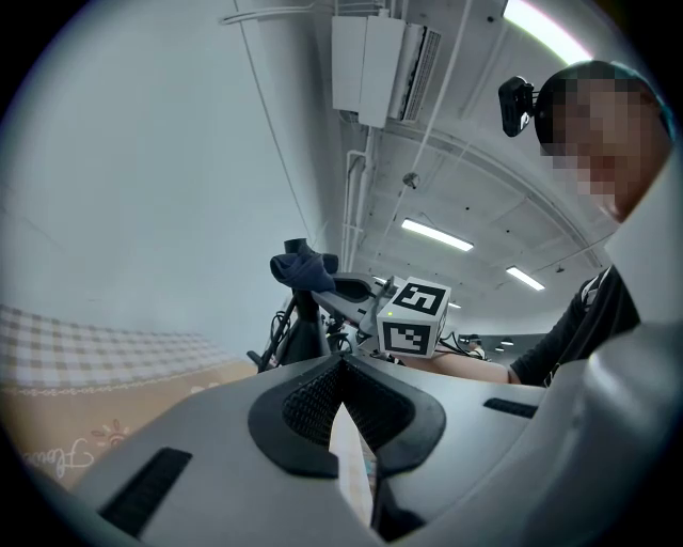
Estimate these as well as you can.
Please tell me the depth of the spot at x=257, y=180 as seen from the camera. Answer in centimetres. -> 98.4 centimetres
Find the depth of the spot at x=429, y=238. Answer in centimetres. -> 345.6 centimetres
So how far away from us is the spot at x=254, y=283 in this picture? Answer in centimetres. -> 136.9 centimetres
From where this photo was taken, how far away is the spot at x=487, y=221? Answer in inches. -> 90.8 inches
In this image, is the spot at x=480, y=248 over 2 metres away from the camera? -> yep
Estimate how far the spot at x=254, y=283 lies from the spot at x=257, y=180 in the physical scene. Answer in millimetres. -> 871 millimetres
